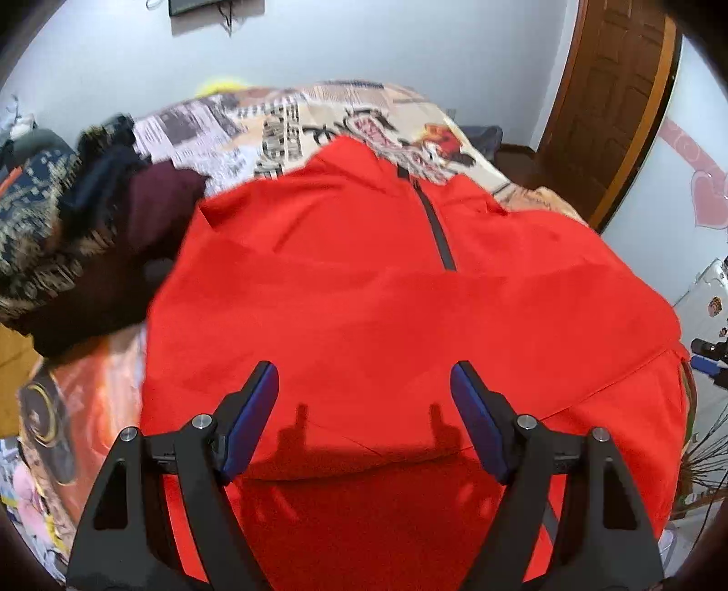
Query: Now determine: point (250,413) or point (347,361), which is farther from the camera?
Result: point (347,361)
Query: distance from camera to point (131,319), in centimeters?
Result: 20.1
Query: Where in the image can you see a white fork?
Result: White fork not visible
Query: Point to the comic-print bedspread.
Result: (291,118)
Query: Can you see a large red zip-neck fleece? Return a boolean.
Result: True
